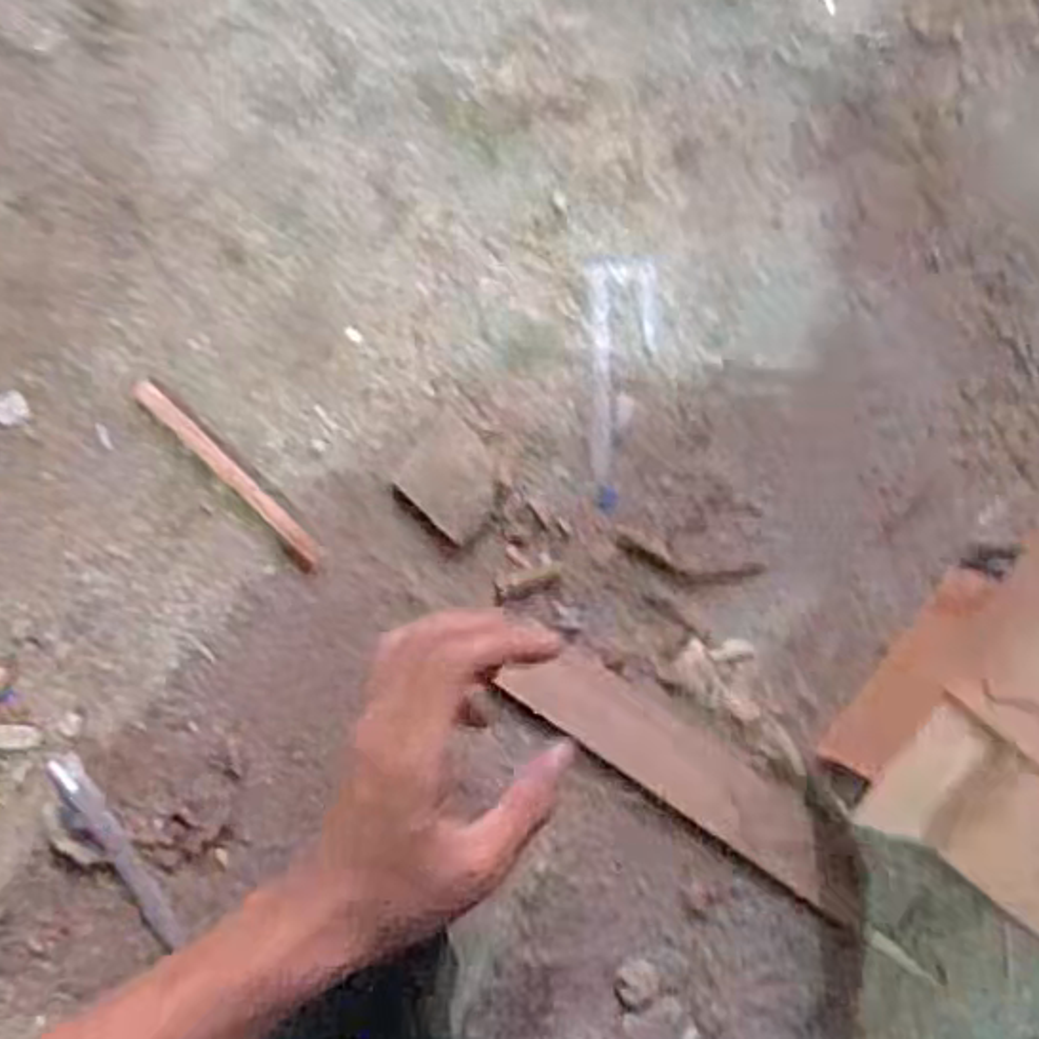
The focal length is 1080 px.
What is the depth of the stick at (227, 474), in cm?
52.2
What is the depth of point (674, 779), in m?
0.55
